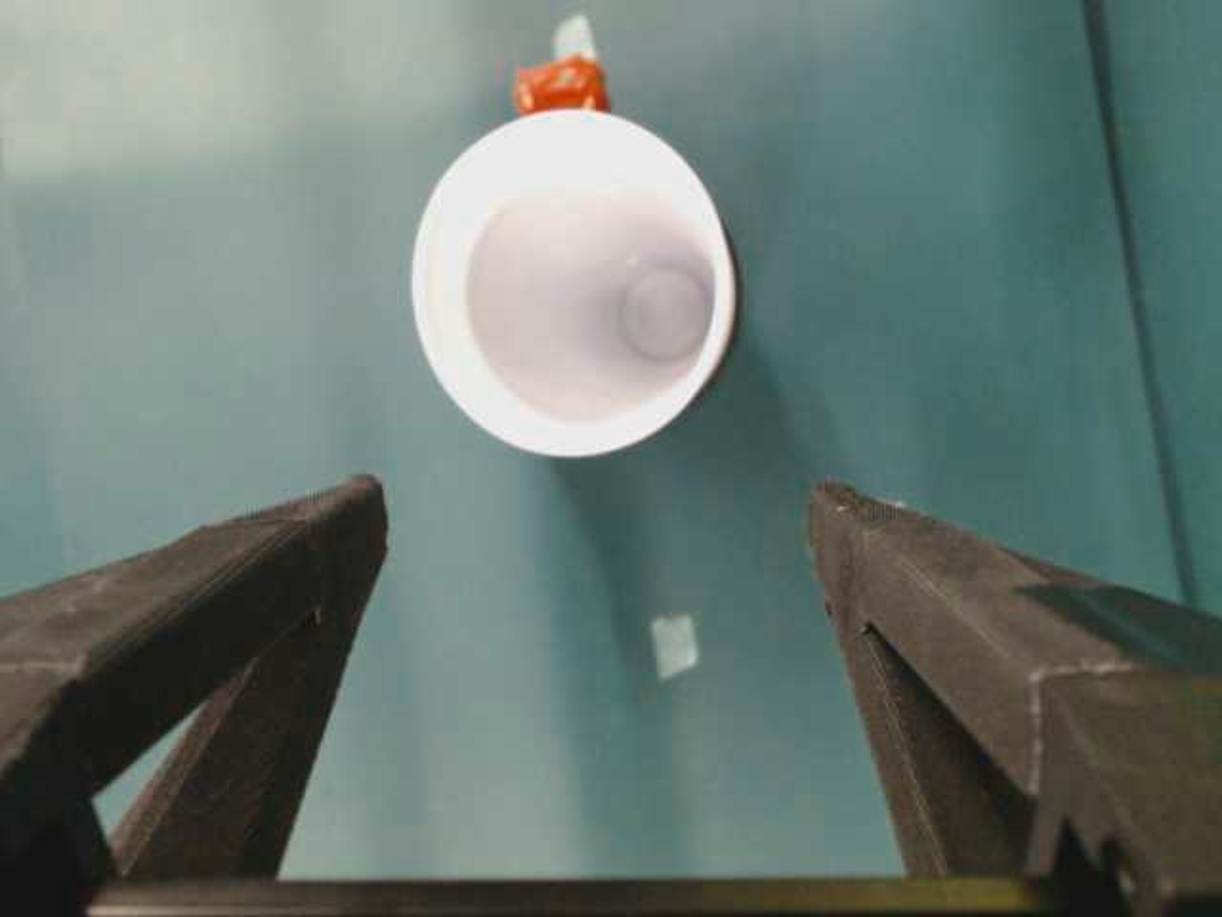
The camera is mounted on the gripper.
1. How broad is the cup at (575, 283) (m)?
0.073 m
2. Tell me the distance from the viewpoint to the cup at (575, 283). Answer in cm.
32.5 cm
